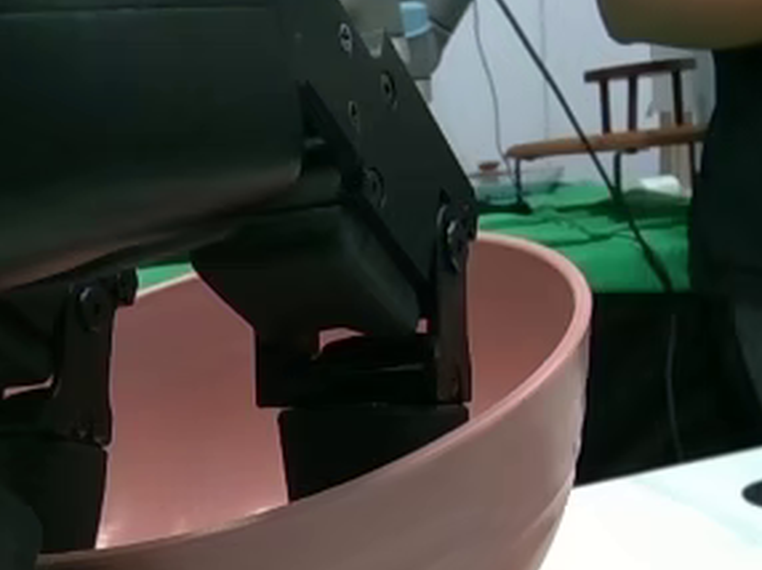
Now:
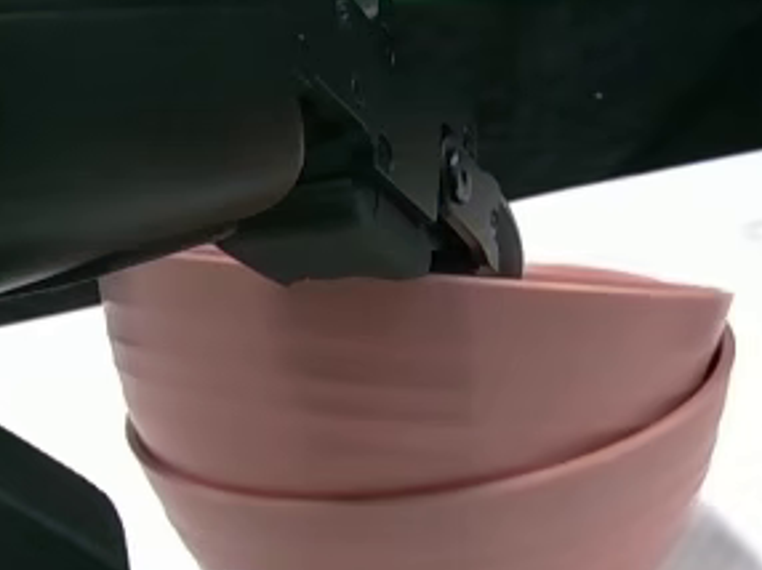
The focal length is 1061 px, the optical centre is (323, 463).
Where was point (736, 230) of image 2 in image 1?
out of view
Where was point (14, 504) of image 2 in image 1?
on the gripper
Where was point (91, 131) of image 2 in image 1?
on the gripper
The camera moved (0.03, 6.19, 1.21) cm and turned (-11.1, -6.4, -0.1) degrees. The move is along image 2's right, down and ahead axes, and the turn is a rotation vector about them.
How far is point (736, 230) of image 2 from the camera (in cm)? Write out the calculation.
Same point in image 1: out of view, so can't triangulate
Depth ≈ 44.5 cm
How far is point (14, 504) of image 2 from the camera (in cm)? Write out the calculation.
Same point in image 1: it moves with the camera, so can't triangulate
Depth ≈ 9.5 cm
